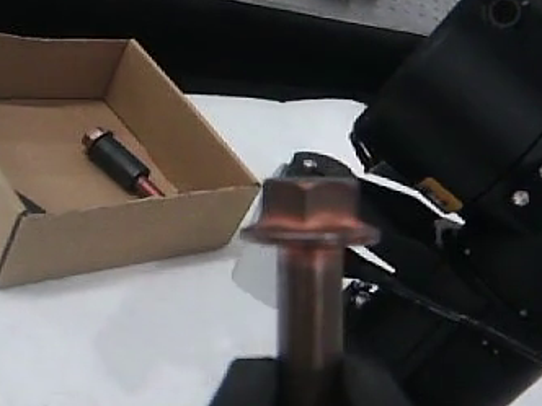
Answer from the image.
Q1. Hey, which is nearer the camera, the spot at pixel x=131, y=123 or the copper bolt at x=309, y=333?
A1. the copper bolt at x=309, y=333

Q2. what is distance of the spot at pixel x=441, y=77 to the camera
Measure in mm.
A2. approximately 253 mm

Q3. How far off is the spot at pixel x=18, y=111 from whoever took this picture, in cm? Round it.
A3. approximately 50 cm

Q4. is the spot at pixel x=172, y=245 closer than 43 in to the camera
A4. yep

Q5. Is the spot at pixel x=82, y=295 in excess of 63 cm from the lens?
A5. nope

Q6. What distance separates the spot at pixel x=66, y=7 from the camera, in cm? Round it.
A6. approximately 58 cm

